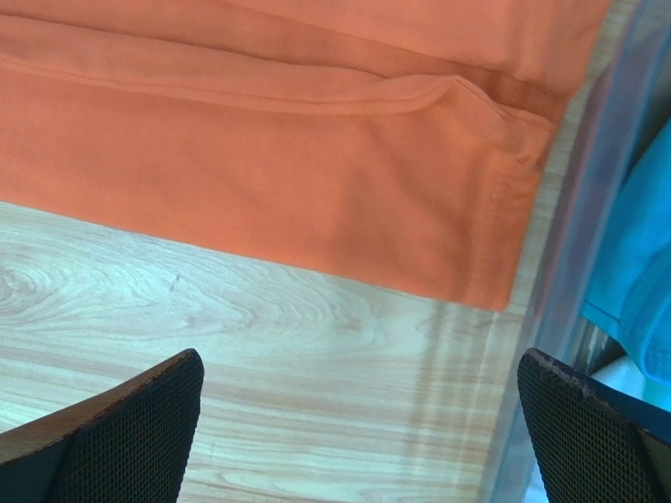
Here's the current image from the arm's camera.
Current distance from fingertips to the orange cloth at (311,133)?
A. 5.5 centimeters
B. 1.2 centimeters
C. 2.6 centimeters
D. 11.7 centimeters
D. 11.7 centimeters

